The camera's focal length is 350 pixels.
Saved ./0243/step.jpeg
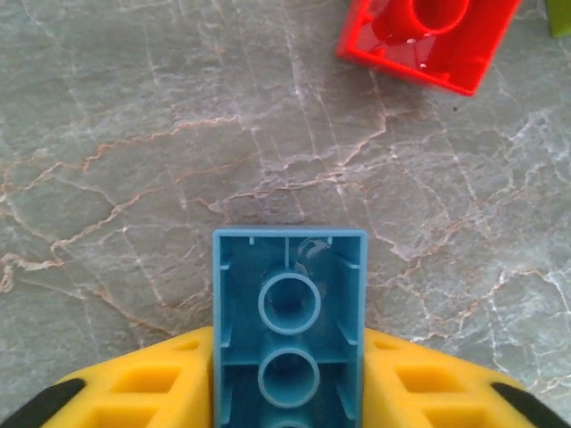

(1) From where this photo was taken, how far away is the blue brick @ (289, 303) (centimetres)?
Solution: around 8.9 cm
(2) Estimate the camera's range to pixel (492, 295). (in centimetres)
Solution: around 10.4 cm
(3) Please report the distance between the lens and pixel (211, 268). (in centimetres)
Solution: around 9.4 cm
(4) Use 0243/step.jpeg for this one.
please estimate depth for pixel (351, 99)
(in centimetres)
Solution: around 9.7 cm
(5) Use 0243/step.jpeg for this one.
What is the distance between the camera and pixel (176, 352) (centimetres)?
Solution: around 7.5 cm
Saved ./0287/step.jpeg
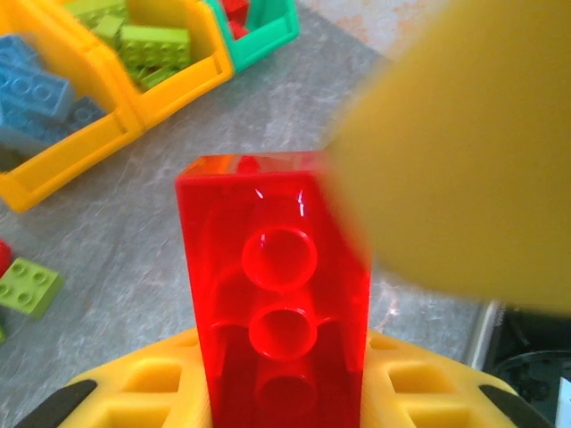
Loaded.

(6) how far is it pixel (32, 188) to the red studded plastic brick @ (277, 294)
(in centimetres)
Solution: around 27.9 cm
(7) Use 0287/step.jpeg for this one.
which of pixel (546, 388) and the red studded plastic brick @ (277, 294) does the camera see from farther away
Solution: pixel (546, 388)
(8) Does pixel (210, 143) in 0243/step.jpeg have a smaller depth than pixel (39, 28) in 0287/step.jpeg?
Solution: yes
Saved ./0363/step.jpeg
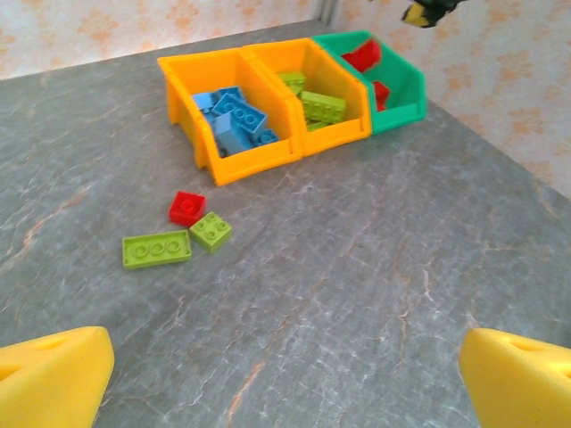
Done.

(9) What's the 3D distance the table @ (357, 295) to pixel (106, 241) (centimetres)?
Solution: around 26.8 cm
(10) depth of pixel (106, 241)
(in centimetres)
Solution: around 36.1 cm
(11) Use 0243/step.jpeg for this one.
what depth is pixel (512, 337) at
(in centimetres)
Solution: around 10.5 cm
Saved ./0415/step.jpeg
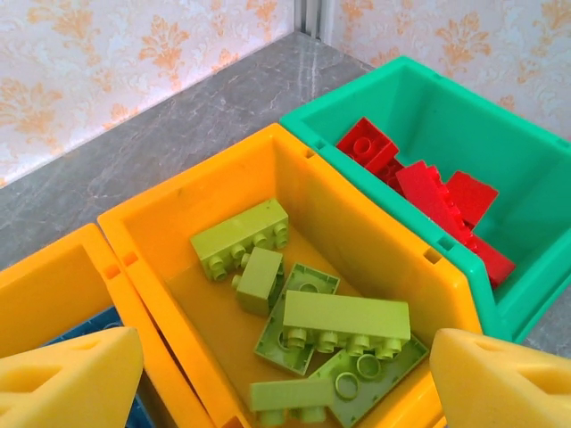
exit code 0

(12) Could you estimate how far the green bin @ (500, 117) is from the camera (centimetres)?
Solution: around 22.2 cm
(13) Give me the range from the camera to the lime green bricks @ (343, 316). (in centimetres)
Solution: around 17.8 cm
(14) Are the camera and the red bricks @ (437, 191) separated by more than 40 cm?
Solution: no
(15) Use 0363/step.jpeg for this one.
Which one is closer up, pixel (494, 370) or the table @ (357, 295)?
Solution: pixel (494, 370)
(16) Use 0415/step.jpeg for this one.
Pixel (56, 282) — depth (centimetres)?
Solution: around 17.5 cm
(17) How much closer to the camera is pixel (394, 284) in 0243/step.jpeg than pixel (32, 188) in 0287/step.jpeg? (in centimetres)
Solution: 16.3 cm
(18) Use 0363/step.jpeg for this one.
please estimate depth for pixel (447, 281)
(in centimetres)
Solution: around 40.6 cm
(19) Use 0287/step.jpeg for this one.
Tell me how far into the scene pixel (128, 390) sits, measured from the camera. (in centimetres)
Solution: around 6.7 cm
